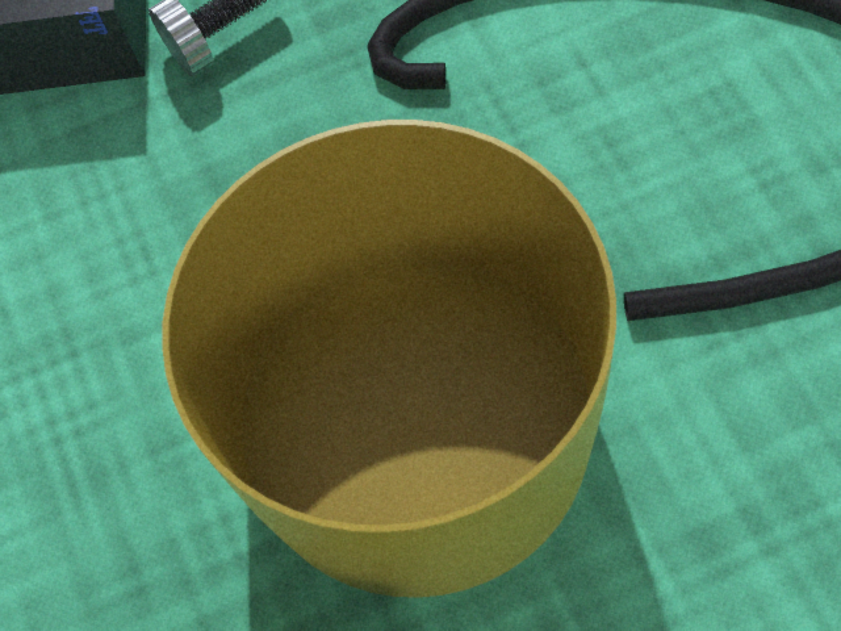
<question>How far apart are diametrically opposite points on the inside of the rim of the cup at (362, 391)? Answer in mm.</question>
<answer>Approx. 78 mm</answer>
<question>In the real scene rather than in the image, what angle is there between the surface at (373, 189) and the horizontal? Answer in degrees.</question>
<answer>Approx. 87 deg</answer>
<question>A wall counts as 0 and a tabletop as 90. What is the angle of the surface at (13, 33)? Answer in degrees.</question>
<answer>Approx. 0 deg</answer>
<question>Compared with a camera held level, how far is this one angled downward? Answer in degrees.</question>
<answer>Approx. 63 deg</answer>
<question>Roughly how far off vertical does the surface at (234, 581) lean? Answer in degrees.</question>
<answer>Approx. 90 deg</answer>
